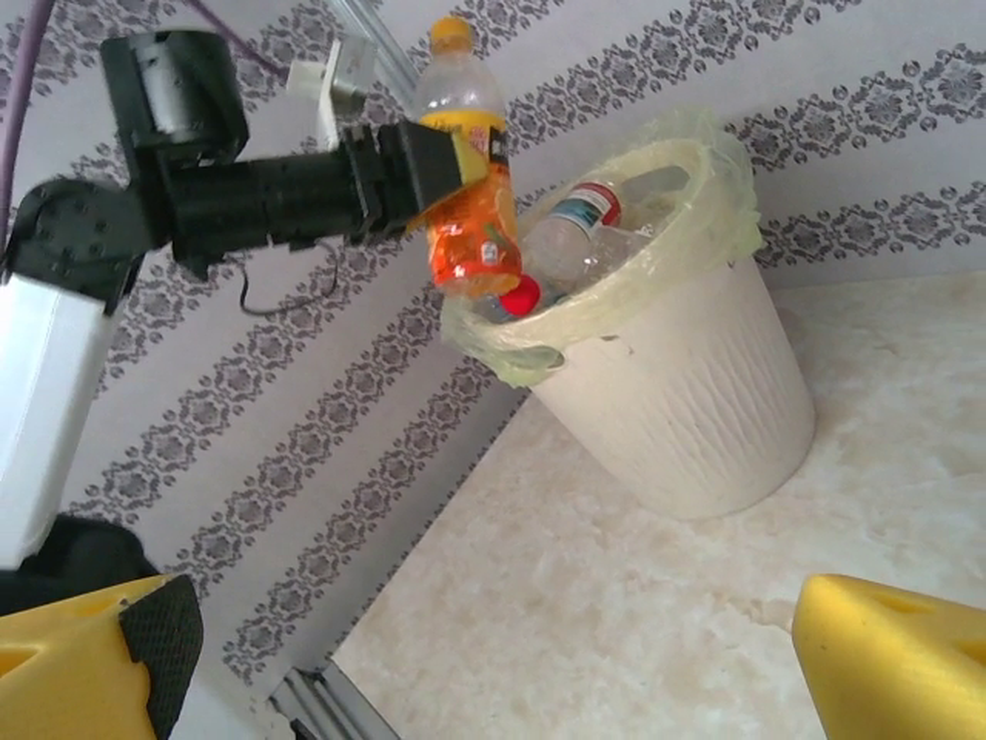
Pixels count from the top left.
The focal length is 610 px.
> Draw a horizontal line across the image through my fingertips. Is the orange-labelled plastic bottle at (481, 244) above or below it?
In the image, the orange-labelled plastic bottle at (481, 244) is above the fingertips.
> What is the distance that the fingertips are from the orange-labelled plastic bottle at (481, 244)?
The gap is 35.6 centimeters.
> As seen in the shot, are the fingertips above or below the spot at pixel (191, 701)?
The fingertips appear above the spot at pixel (191, 701) in the shot.
